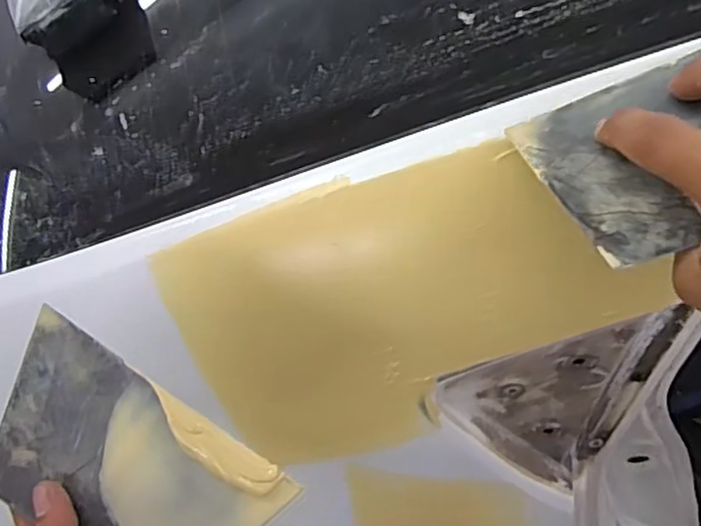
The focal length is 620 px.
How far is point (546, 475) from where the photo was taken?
460 millimetres

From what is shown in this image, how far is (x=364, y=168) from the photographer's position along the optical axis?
357 mm

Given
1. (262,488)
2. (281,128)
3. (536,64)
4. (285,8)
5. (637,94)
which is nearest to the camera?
(262,488)

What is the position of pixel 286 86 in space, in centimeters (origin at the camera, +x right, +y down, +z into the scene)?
(-4.2, -11.2, 40.4)

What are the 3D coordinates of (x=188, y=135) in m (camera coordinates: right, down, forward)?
(-0.110, -0.085, 0.416)

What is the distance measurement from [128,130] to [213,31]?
94 millimetres

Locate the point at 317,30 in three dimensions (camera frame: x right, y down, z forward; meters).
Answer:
(-0.023, -0.150, 0.414)

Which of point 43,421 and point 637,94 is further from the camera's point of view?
point 637,94

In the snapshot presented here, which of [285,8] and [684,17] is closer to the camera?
[684,17]

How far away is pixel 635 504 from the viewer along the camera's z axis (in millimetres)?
688

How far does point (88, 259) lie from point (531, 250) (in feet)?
0.91

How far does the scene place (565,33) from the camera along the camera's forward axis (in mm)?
355

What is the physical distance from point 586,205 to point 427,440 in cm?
20.3

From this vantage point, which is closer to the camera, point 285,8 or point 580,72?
point 580,72

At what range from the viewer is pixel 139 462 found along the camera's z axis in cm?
28.0

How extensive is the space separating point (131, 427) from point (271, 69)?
248 mm

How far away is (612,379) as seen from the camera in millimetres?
423

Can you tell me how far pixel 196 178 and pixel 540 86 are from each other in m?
0.21

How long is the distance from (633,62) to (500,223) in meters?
0.10

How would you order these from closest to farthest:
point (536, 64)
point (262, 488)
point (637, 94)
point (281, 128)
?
point (262, 488)
point (637, 94)
point (536, 64)
point (281, 128)

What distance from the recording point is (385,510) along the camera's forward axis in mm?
451

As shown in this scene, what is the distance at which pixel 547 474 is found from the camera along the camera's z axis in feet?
1.51

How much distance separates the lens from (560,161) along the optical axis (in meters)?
0.31
